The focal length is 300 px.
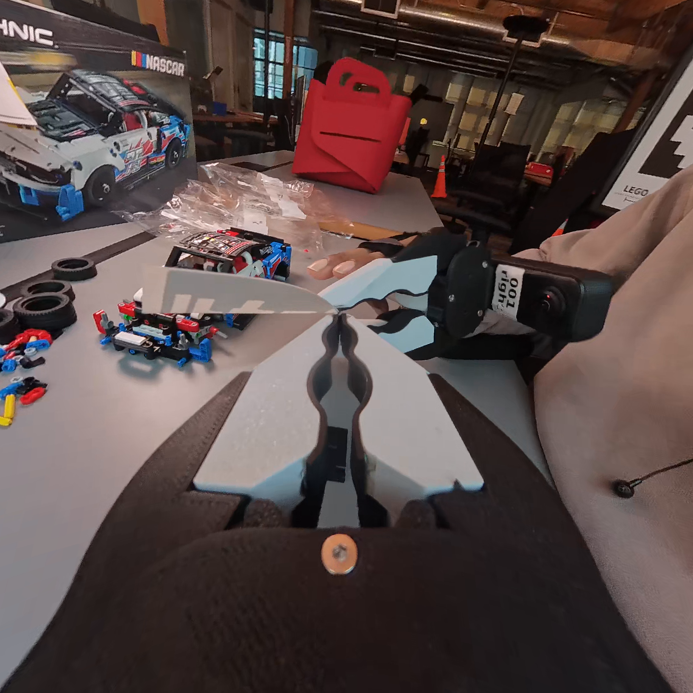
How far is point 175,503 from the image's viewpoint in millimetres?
60

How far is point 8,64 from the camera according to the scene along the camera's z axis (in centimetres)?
35.6

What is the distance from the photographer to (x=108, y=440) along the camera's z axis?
0.220 m

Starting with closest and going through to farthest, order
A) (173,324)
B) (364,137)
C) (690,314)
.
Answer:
(690,314) < (173,324) < (364,137)

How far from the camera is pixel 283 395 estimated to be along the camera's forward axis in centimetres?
8.7

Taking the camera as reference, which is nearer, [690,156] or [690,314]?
[690,314]

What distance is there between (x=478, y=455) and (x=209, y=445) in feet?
0.207

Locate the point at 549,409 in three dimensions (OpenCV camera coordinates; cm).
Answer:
(19.1, 5.9, 29.3)

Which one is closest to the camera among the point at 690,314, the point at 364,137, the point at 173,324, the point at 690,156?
the point at 690,314

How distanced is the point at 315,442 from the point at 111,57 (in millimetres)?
668

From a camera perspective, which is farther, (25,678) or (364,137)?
(364,137)

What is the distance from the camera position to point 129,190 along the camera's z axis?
0.529 meters

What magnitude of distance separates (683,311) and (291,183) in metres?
0.614

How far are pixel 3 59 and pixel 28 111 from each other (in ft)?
0.163

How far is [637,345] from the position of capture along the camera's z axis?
0.823 feet

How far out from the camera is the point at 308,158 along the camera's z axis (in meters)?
0.957

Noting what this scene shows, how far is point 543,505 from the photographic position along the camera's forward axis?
6.2 centimetres

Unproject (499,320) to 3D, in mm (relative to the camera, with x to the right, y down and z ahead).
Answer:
(181, -33, 368)

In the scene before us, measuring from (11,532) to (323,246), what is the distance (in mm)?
524

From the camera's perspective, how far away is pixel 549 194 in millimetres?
1235

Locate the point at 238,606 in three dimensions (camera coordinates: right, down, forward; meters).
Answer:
(-0.016, 0.038, 0.044)

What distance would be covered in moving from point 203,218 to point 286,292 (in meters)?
0.479

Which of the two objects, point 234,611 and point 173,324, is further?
point 173,324
